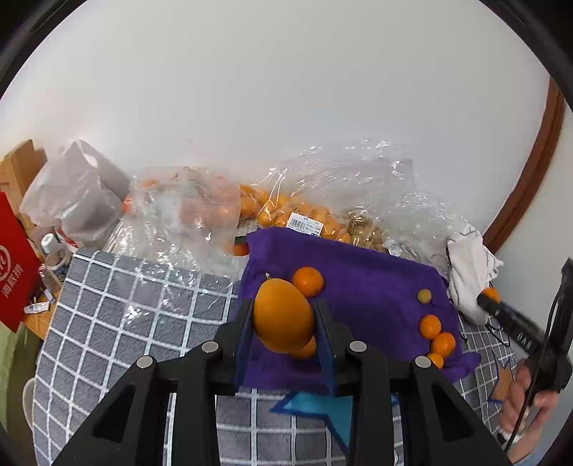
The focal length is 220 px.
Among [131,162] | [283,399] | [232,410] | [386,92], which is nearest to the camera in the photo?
[232,410]

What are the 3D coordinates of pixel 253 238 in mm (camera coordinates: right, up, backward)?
(-42, 15, -312)

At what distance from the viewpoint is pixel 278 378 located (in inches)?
7.02

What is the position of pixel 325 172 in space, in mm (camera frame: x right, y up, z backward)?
(74, 132, -361)

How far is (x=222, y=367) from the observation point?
0.070m

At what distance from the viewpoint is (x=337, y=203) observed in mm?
389

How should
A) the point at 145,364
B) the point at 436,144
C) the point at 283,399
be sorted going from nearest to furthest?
the point at 145,364 → the point at 283,399 → the point at 436,144

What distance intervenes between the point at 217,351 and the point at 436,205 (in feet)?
1.529

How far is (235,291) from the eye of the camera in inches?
10.59

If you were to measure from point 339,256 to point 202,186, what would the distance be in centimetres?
23.2

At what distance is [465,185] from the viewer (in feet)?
1.298

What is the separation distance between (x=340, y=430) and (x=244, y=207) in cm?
35.7

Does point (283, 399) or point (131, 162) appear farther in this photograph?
point (131, 162)

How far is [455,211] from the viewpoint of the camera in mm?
348

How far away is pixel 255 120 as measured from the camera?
0.338m

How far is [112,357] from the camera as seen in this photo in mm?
170

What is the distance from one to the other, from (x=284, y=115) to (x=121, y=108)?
341mm

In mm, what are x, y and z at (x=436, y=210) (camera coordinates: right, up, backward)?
(322, 80, -377)

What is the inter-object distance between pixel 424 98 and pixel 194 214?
456mm

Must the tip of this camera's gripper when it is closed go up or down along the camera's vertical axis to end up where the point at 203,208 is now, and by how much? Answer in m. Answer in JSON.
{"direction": "up", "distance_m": 0.090}

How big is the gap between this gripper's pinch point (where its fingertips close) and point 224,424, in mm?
153

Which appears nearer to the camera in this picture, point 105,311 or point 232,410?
point 232,410

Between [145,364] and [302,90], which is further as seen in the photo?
[302,90]

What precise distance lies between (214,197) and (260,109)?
0.176 metres

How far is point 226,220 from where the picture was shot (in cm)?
29.6

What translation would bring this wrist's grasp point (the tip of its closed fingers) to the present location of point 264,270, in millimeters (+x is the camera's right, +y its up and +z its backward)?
(-21, 10, -131)

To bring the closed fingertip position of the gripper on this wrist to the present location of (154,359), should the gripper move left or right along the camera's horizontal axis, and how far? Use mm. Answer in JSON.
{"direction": "left", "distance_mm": 49}
